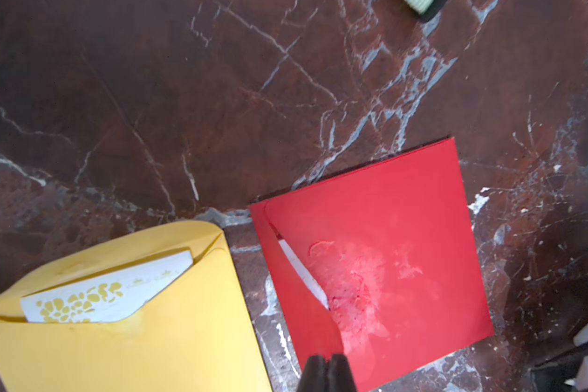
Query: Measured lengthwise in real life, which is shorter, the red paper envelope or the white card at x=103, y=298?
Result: The white card.
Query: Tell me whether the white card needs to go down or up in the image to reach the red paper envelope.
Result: Up.
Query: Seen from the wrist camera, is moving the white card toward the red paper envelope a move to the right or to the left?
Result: Right.
